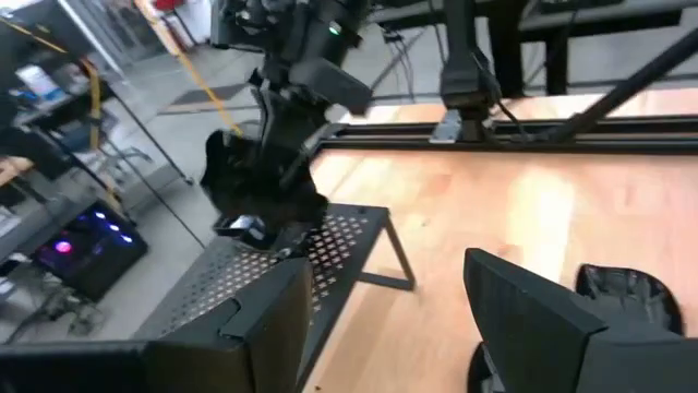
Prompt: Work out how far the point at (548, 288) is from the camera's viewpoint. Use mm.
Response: The depth is 75 mm.

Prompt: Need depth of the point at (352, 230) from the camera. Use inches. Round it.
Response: About 16 in from the camera.

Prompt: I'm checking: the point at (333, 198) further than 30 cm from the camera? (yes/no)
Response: yes

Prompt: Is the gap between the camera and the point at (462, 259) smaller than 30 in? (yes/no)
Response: yes

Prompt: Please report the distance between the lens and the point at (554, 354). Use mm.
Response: I'd estimate 65 mm.

